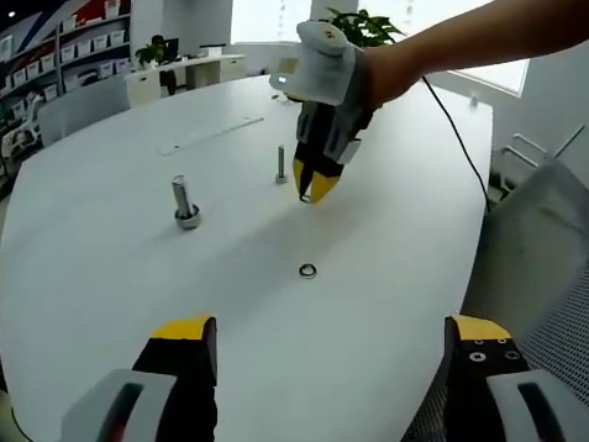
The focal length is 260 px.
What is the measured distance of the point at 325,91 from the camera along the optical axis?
0.666 ft

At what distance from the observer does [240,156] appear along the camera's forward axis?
48.1 cm

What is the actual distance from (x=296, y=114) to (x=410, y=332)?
65.0cm

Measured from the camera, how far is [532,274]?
19.8 centimetres

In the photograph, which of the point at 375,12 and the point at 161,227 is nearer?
the point at 161,227

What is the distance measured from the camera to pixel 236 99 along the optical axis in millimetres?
851

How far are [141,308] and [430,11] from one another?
270.9 cm

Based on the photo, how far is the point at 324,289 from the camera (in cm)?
25.2

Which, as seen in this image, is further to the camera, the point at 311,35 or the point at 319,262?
the point at 319,262

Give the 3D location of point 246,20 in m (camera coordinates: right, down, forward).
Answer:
(-0.795, -2.877, 2.936)

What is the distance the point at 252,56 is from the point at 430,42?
374.7 cm

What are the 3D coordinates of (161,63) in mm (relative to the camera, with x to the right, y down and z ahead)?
(-1627, -1790, 2369)

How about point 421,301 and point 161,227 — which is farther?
point 161,227

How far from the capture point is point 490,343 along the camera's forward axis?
0.07m

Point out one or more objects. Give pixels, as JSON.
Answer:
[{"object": "mesh chair", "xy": [556, 263]}]

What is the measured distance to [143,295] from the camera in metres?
0.23

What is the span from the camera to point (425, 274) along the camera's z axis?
0.26m

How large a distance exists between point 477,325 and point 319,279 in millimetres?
185
